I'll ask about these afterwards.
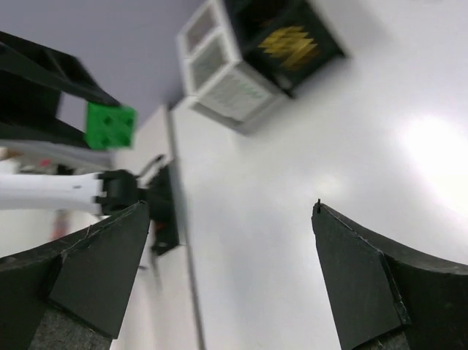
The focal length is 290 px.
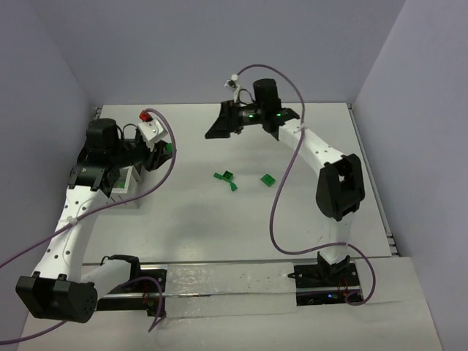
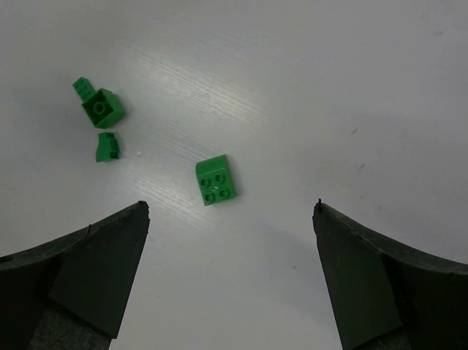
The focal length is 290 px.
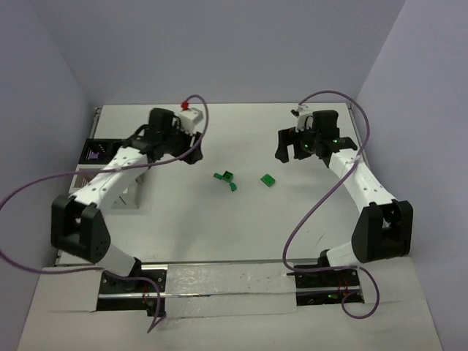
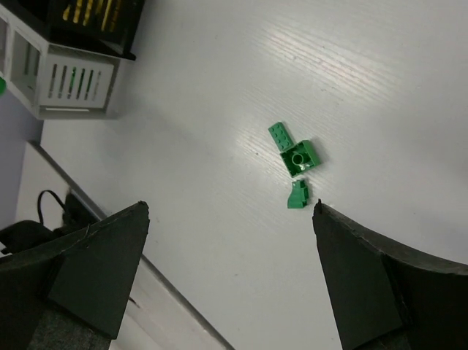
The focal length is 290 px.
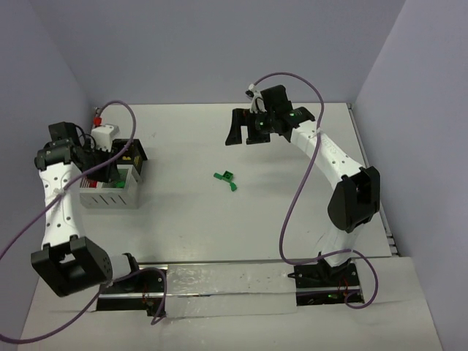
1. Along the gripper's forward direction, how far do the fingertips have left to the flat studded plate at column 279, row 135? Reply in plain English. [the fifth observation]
Something like 6.7 inches.
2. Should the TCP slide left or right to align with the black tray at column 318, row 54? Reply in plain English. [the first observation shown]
Should be right.
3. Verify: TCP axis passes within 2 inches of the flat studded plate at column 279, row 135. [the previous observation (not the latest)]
no
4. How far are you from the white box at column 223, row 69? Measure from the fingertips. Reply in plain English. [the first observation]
My estimate: 12.5 inches.
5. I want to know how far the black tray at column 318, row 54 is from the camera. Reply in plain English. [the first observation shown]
The camera is 17.2 inches from the black tray at column 318, row 54.
